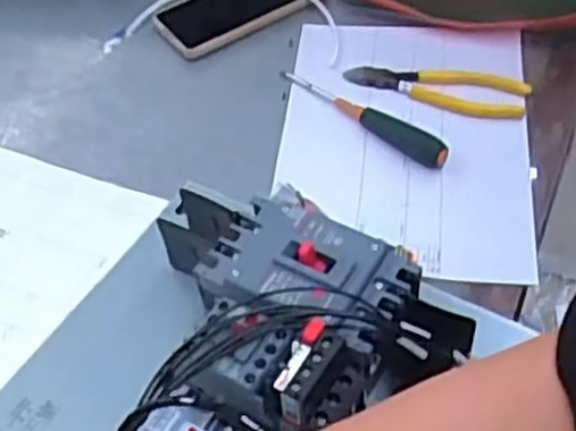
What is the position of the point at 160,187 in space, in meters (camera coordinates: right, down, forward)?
(-0.103, -0.023, 0.669)

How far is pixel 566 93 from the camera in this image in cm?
72.9

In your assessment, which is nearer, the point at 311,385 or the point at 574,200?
the point at 311,385

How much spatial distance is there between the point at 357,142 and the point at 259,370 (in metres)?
0.273

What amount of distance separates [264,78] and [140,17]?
0.518 feet

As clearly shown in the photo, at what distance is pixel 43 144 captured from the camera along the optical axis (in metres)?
0.717

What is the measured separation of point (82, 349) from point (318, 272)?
183 mm

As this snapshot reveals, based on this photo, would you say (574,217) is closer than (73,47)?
No

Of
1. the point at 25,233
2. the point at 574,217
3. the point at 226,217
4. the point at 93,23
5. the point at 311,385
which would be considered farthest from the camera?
the point at 574,217

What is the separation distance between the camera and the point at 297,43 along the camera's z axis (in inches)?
30.51

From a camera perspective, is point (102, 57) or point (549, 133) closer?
point (549, 133)

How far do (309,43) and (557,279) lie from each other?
0.705 metres

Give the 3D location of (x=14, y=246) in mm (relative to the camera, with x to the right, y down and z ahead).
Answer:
(-213, 24, 646)

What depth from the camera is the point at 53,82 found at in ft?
2.491

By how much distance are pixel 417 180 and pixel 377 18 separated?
21.3cm

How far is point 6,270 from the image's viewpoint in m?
0.634

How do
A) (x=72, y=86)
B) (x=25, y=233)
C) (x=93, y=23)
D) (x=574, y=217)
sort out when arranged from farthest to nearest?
(x=574, y=217), (x=93, y=23), (x=72, y=86), (x=25, y=233)

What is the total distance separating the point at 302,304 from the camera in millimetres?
487

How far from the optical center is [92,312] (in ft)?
1.943

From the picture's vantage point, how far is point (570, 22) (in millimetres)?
751

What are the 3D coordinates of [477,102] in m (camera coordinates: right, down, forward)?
(0.167, -0.099, 0.712)

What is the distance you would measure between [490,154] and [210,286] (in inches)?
10.73

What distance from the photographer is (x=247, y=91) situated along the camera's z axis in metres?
0.740
